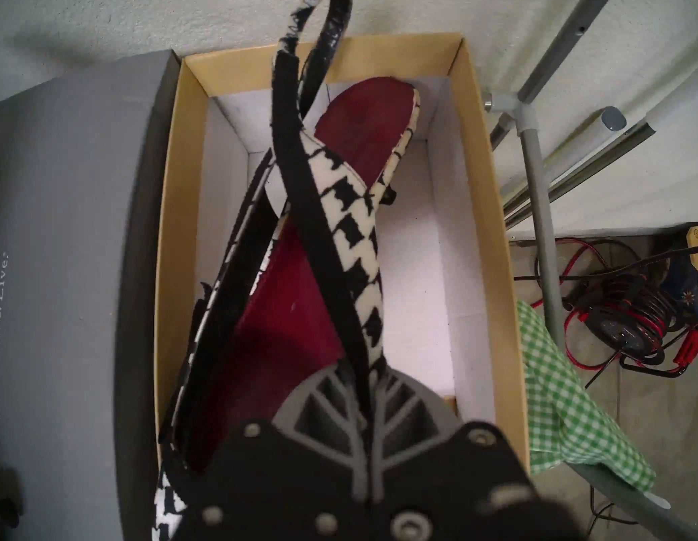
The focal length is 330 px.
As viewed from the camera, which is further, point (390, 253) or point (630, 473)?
point (390, 253)

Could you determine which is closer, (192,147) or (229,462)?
(229,462)

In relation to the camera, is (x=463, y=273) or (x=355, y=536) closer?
(x=355, y=536)

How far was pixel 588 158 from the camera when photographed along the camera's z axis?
1.133 ft

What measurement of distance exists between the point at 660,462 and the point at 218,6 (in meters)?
1.846

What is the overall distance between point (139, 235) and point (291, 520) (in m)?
0.119

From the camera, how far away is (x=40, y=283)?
0.384ft

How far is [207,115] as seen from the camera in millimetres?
174

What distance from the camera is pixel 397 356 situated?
0.699 feet

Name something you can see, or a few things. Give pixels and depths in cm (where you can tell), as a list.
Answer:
- black-and-white houndstooth shoe (352,237)
- open tan box (477,183): 14.6 cm

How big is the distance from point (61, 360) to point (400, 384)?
12.6 cm

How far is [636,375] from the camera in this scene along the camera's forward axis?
1.044m

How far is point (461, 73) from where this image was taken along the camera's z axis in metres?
0.154

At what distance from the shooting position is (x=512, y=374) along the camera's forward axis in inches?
4.89

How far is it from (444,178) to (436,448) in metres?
0.169

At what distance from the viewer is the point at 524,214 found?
1.664ft

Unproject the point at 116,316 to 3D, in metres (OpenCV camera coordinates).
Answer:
(-0.085, 0.016, 0.113)

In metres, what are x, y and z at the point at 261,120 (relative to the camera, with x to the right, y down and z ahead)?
(-0.057, -0.098, 0.208)
